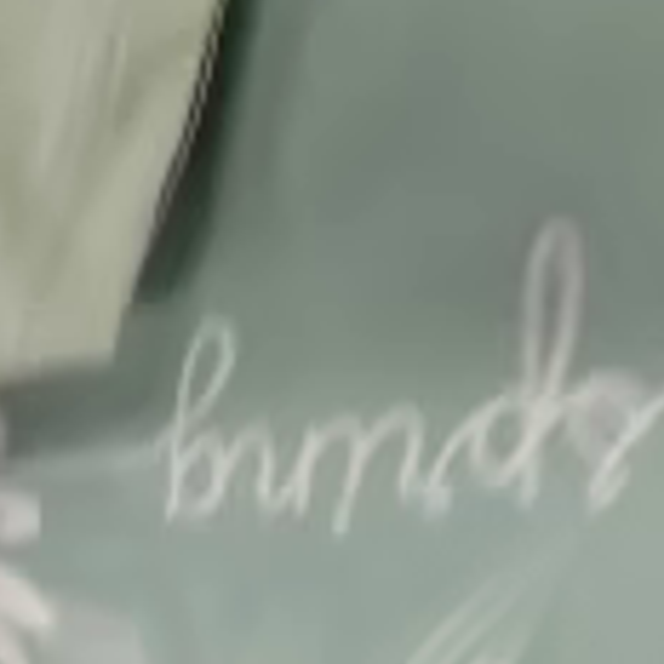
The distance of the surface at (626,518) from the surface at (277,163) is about 0.082 m.
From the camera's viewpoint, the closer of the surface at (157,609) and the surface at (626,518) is the surface at (626,518).
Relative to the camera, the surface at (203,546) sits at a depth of 0.261 m.
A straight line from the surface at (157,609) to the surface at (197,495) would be 0.033 m long.
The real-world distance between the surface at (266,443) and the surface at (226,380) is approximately 0.014 m.
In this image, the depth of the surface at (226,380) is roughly 0.245 m.
